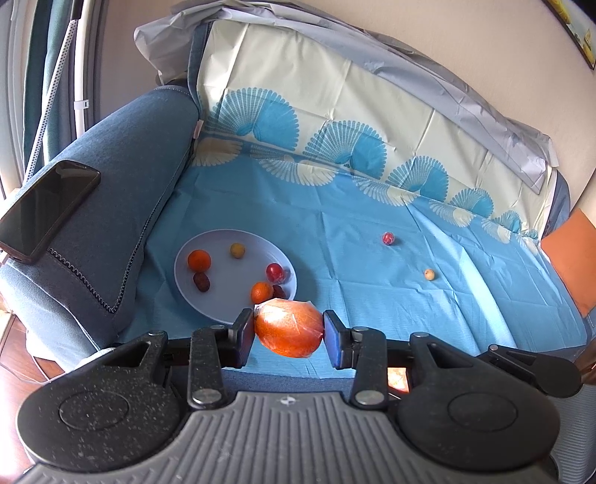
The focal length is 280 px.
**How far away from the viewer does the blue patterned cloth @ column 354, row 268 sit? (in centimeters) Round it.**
56

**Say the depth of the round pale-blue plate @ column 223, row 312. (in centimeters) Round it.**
39

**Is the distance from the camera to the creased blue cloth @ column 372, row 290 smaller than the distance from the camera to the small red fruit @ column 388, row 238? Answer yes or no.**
Yes.

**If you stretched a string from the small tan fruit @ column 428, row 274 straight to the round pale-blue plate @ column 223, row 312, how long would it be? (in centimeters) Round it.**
47

